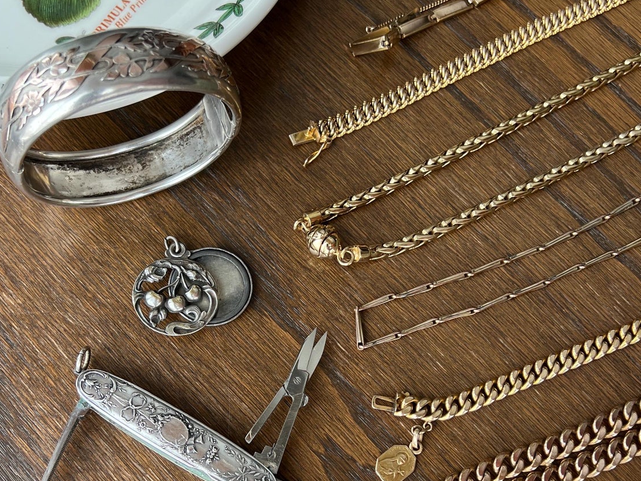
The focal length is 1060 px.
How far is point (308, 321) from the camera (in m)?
0.30
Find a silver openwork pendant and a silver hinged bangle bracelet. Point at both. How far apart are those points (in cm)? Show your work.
Silver openwork pendant: pixel (191, 290), depth ≈ 29.4 cm
Silver hinged bangle bracelet: pixel (100, 87), depth ≈ 24.6 cm
Difference across the image ≈ 4.8 cm
Depth difference = 29.4 - 24.6 = 4.8 cm
Total distance = sqrt(difference across the image^2 + depth difference^2) = sqrt(4.8^2 + 4.8^2) = 6.8 cm
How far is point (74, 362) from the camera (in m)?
0.30
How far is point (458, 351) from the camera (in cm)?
30.6
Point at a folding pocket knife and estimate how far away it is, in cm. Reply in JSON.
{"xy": [221, 453], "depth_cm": 28.5}
